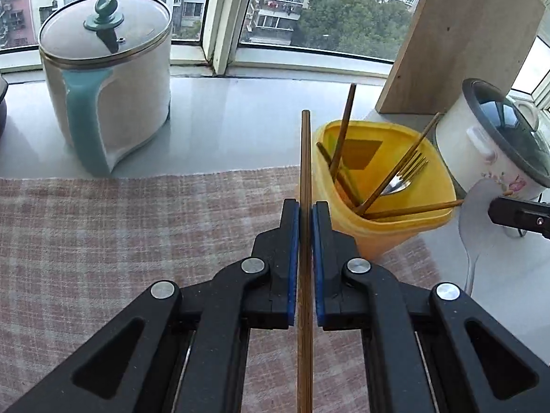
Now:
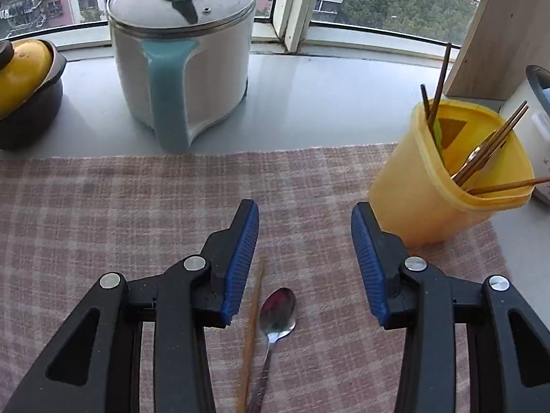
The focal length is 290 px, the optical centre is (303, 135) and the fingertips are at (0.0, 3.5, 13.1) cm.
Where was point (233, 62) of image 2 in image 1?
[152, 88]
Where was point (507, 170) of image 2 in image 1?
[423, 192]
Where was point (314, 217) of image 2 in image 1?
[229, 238]
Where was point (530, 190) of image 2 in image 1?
[449, 211]
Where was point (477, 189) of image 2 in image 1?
[387, 211]
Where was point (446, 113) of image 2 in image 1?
[358, 134]
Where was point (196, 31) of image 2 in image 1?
[112, 61]
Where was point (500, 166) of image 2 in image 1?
[414, 187]
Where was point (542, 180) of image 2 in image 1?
[460, 202]
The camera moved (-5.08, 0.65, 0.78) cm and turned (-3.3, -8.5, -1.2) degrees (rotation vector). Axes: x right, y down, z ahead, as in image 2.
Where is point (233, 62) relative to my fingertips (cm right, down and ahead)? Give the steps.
In image 1: (152, 88)
Lens distortion: too large to triangulate
Estimated depth: about 30.0 cm
Right of the camera: about -7.5 cm
Down from the camera: about -7.9 cm
From the fingertips = (right, down, depth) - fingertips = (-7.5, -7.9, 30.0) - (0.0, 3.5, 13.1) = (-7.5, -11.4, 16.9) cm
Is that point where the fingertips would close? no
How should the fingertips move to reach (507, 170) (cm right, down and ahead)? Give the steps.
In image 1: (423, 192)
Lens distortion: too large to triangulate
Estimated depth: about 26.1 cm
Right of the camera: about 22.7 cm
Down from the camera: about 3.9 cm
From the fingertips = (right, down, depth) - fingertips = (22.7, 3.9, 26.1) - (0.0, 3.5, 13.1) = (22.7, 0.4, 13.0) cm
Is that point where the fingertips would close? no
